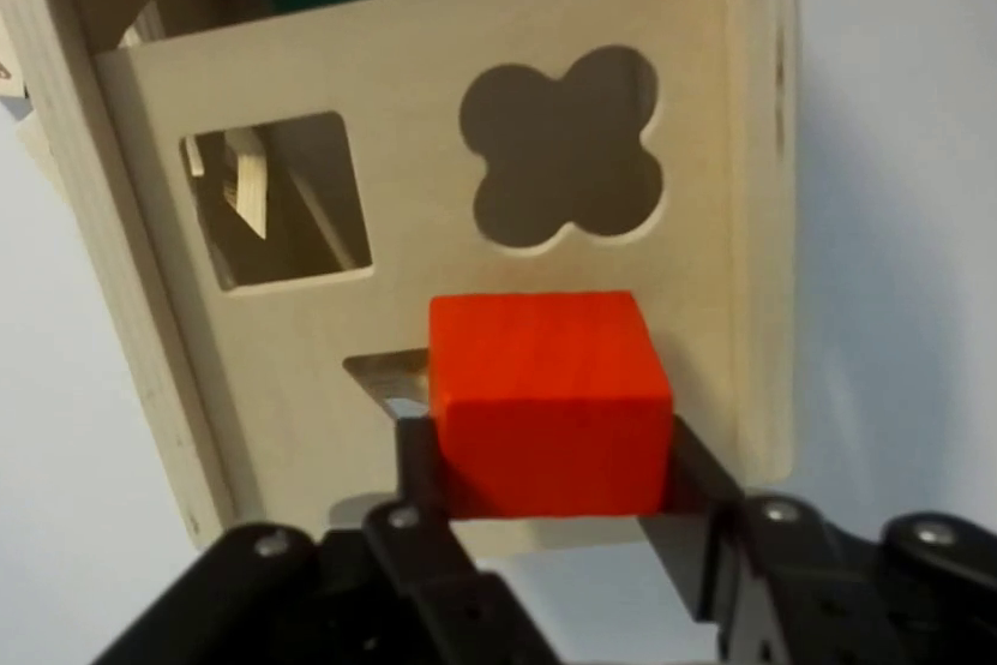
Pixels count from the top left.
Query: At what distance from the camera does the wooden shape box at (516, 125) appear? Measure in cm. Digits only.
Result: 18.1
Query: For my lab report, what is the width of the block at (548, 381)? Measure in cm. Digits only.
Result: 4.2
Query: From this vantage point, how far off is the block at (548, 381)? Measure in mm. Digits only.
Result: 156
